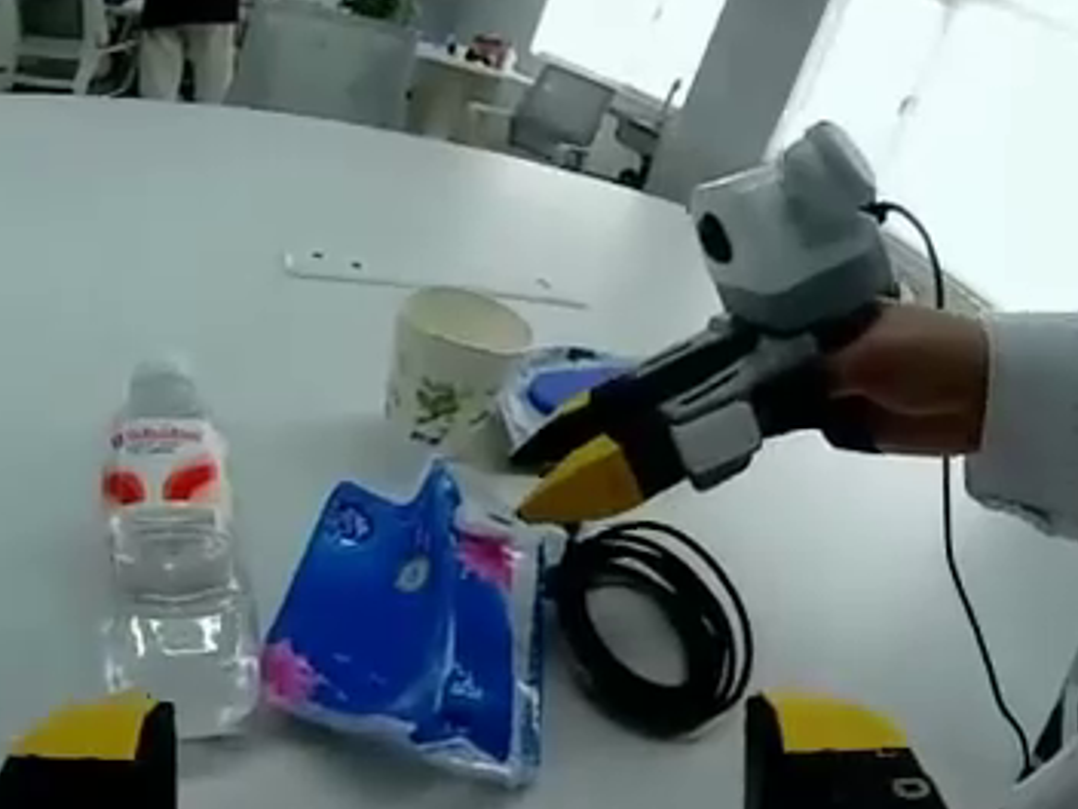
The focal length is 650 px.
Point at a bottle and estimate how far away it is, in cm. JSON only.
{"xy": [179, 641], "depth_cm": 18.6}
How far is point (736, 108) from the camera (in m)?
2.658
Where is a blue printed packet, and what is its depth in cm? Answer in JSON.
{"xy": [402, 641], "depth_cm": 23.9}
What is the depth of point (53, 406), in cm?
29.3
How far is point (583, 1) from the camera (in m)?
3.676
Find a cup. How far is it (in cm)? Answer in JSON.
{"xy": [451, 381], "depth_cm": 31.9}
